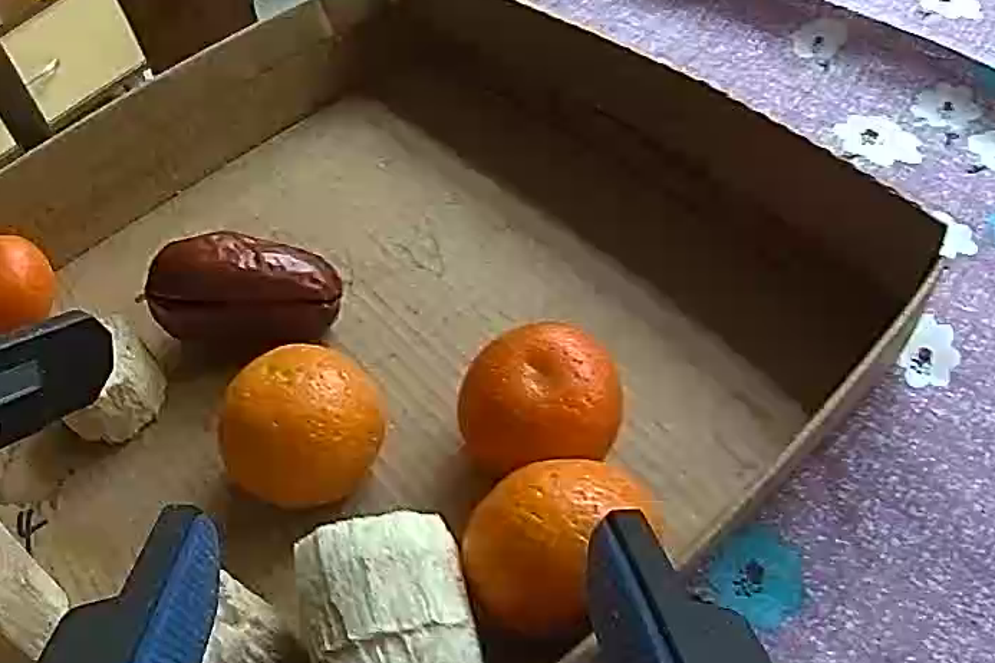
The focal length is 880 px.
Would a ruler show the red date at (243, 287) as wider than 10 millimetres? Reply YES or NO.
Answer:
YES
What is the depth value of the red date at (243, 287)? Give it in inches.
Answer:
around 8.1 inches
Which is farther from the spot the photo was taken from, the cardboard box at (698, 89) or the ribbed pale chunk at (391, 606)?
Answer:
the cardboard box
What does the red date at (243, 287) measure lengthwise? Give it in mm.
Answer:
around 48 millimetres
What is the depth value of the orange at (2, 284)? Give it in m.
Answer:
around 0.232 metres
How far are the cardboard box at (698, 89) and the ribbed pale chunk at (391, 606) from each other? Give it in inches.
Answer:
around 5.7 inches
